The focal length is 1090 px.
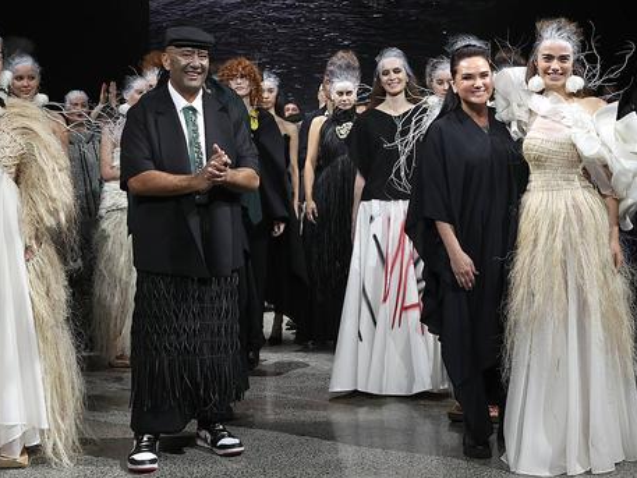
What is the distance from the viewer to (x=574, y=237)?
3822 millimetres

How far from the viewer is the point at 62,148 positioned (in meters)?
4.11

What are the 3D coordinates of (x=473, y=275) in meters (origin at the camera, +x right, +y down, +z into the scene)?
(0.56, 0.13, 3.97)

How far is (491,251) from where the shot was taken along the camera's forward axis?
13.1 ft

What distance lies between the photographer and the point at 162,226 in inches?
153

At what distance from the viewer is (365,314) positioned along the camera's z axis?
5.36m

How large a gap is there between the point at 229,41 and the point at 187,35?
4.94m

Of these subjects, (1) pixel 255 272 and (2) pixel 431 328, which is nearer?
(2) pixel 431 328

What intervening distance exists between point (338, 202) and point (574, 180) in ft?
10.3

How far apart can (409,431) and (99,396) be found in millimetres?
1714

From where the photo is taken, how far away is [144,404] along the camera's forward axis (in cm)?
394

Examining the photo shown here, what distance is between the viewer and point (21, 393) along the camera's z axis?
388 cm

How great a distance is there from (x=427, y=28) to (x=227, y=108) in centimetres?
458

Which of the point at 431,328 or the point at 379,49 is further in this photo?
the point at 379,49

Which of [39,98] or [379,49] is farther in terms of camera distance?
[379,49]

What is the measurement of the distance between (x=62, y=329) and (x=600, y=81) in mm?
2254

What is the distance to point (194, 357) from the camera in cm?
395

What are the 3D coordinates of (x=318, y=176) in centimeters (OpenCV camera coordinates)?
(0, -41, 711)

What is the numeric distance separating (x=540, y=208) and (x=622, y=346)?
556 millimetres

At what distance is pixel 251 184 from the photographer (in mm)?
3977

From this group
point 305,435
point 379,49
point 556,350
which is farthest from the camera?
point 379,49

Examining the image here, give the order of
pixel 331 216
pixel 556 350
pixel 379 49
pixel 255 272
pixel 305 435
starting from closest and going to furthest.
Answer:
pixel 556 350 < pixel 305 435 < pixel 255 272 < pixel 331 216 < pixel 379 49

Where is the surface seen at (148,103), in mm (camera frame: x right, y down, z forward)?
(-616, -490, 3950)
